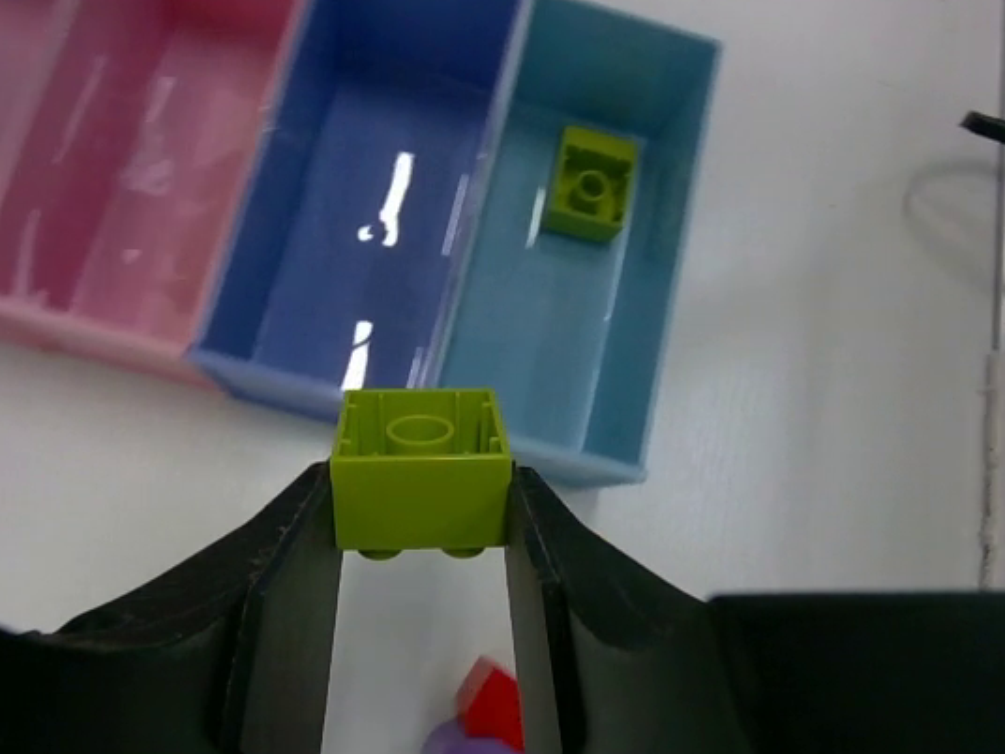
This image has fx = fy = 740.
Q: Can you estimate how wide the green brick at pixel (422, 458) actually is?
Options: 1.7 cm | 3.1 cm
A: 3.1 cm
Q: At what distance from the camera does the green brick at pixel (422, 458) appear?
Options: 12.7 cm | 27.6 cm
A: 12.7 cm
